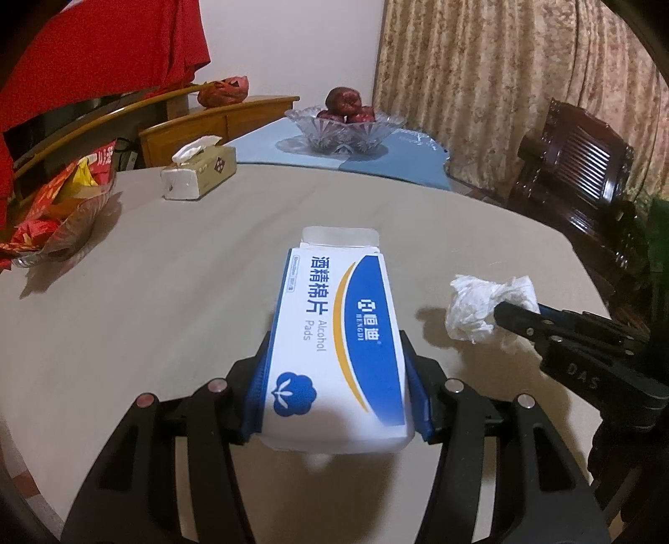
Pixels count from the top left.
The surface at (292, 286) sits 11.9 centimeters from the camera.
Ranking the surface at (345, 220) and the surface at (321, 127) by depth, the farther comes out as the surface at (321, 127).
Measured from the camera, the closer of the surface at (449, 243) and the surface at (540, 191) is the surface at (449, 243).
Of the surface at (411, 267) and the surface at (391, 72), the more remote from the camera is the surface at (391, 72).
